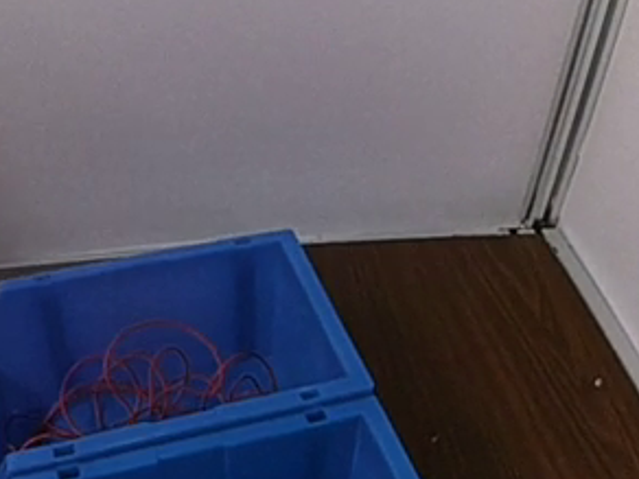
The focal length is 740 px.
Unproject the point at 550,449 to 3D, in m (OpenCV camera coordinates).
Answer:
(0.171, 0.155, 0.517)

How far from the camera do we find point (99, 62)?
2.001 feet

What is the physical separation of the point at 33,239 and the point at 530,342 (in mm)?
481

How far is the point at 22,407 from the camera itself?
1.615 ft

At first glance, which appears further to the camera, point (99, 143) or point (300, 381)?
point (99, 143)

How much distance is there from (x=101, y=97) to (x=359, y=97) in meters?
0.232

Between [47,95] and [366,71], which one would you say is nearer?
[47,95]

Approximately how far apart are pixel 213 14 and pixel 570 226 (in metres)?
0.415

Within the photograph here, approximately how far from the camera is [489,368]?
22.82 inches

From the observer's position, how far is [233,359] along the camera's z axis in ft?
1.787

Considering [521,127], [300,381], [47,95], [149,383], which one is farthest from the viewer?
[521,127]

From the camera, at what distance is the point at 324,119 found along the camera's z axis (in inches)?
27.09

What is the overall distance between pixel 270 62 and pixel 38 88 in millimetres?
203

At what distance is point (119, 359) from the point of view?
51.0 cm

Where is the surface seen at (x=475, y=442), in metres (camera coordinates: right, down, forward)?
(0.113, 0.148, 0.518)

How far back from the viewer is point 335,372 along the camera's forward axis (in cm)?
42.5

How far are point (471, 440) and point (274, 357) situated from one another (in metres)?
0.157

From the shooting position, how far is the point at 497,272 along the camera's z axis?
26.79 inches

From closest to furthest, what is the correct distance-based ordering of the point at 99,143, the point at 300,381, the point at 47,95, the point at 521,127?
the point at 300,381 < the point at 47,95 < the point at 99,143 < the point at 521,127

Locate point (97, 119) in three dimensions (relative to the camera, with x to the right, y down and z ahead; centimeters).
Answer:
(-19.9, -11.0, 64.3)

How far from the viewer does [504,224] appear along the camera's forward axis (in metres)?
0.805

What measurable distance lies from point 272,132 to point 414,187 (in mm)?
162
